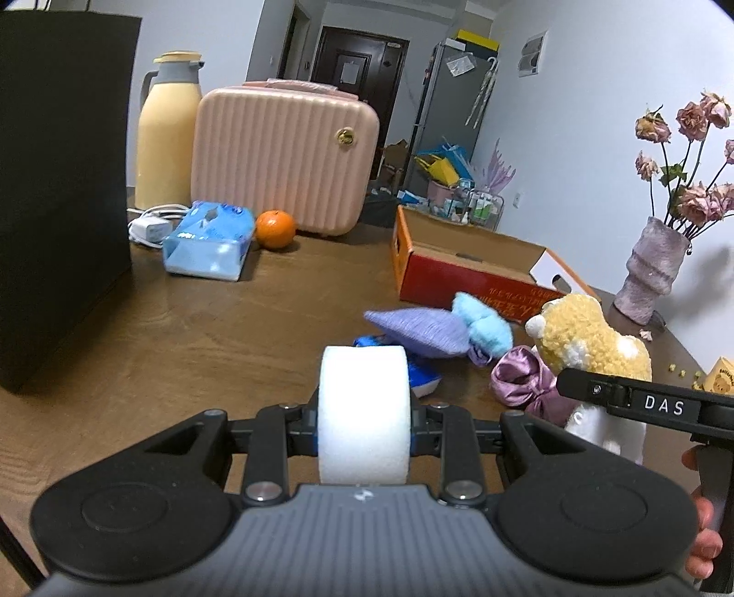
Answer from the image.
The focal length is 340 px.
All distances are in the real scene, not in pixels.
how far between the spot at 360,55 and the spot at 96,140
188.2 inches

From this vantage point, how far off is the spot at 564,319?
7.7 inches

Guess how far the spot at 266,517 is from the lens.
2.0 inches

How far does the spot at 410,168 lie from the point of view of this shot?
116.3 inches

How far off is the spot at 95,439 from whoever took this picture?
7.4 inches

